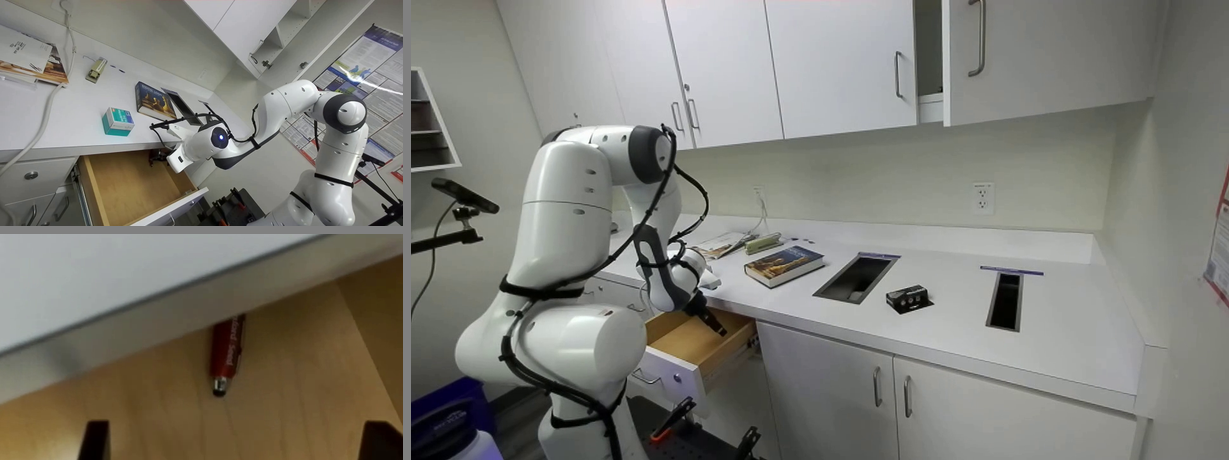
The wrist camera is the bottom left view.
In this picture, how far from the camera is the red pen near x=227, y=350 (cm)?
22.0 cm.
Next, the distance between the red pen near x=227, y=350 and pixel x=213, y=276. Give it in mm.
142 mm.
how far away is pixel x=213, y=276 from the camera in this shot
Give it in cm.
7.9 cm.
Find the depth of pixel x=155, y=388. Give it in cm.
22.3 cm.
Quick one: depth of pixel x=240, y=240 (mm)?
80 mm.
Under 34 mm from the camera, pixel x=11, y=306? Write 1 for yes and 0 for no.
0
